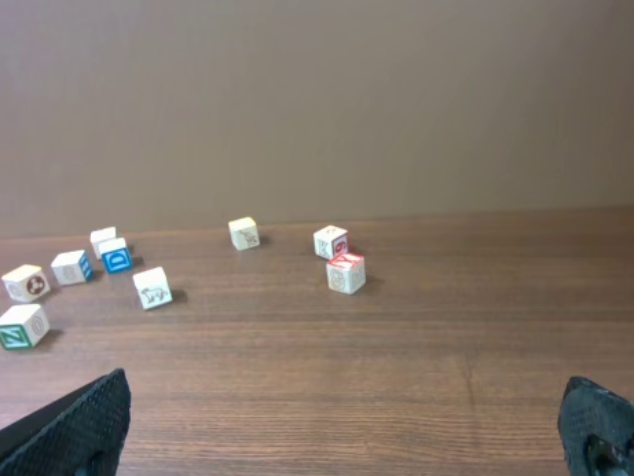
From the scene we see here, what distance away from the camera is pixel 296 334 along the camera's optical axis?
1.362 ft

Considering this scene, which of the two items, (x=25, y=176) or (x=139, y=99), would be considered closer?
(x=139, y=99)

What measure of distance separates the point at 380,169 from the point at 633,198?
1.140 feet

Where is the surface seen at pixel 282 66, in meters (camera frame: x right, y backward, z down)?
(-0.042, -0.556, -0.213)

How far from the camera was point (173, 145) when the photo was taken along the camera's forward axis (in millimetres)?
620

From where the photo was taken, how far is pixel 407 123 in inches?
22.44

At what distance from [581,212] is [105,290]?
60.5 cm

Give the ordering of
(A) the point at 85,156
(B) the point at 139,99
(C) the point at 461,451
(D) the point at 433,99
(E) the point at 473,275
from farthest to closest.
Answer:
(A) the point at 85,156 > (B) the point at 139,99 > (D) the point at 433,99 > (E) the point at 473,275 > (C) the point at 461,451

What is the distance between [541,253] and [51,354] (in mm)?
514

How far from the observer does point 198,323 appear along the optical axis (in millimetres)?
448

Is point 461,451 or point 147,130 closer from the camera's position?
point 461,451

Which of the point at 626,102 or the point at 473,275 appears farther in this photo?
the point at 626,102

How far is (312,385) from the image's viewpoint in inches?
13.97

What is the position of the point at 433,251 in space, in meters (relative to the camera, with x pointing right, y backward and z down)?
(0.140, -0.524, 0.015)

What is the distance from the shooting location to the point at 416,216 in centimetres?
61.9

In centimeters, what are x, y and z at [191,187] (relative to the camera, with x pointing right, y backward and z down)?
(-17.7, -64.6, -7.2)

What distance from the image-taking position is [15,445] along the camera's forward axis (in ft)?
0.220

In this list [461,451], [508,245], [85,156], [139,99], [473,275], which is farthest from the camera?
[85,156]

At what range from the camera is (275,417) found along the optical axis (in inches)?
13.04

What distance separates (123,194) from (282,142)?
0.823 ft

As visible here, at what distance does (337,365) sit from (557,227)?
35.3 centimetres

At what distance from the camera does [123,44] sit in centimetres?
56.7

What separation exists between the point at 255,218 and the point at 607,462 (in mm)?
599
